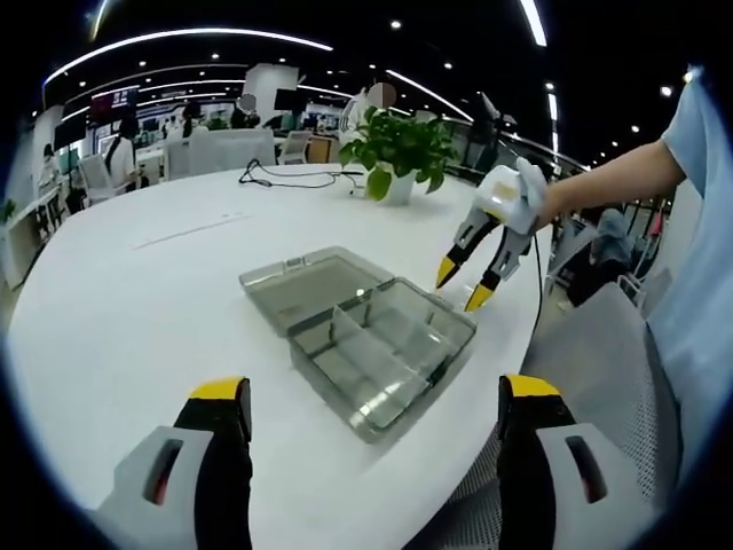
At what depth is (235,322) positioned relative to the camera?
23.7cm

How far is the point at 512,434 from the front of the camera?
0.06 m

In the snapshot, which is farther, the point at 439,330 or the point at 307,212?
the point at 307,212

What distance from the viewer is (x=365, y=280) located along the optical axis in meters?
0.31

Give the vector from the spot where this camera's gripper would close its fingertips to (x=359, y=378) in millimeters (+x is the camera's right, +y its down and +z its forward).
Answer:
(-16, 41, 99)

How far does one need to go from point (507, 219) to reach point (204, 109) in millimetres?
6164

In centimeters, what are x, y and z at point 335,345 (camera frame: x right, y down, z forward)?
(-3.9, 7.5, 24.3)

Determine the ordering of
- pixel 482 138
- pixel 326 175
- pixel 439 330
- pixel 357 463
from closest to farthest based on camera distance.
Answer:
pixel 357 463 → pixel 439 330 → pixel 326 175 → pixel 482 138

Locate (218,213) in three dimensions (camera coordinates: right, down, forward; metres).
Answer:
(-0.360, -0.140, 0.469)

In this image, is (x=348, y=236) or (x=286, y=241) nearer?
(x=286, y=241)

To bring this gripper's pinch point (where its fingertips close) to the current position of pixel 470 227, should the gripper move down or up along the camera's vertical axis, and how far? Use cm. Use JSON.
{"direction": "up", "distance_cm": 12.0}

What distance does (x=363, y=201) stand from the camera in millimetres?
709

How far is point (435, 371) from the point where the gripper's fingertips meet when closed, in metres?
0.09

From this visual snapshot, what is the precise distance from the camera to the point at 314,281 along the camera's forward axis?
0.29 meters

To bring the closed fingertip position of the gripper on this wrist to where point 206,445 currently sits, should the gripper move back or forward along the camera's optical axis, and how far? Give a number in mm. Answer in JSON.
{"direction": "back", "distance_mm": 66}

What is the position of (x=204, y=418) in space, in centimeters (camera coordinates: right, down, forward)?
(-6.3, 5.5, 6.2)

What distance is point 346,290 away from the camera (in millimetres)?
286

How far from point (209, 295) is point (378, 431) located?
0.26 metres

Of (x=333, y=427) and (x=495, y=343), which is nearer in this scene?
(x=333, y=427)

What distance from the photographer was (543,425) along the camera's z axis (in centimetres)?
5.6

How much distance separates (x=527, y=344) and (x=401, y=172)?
1.796ft

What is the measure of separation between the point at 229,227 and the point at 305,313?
12.45 inches

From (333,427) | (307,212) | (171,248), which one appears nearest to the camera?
(333,427)

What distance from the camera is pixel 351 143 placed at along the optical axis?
631mm

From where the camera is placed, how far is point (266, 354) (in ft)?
0.71

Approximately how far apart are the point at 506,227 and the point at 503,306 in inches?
6.51

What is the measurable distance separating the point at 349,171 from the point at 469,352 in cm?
102.0
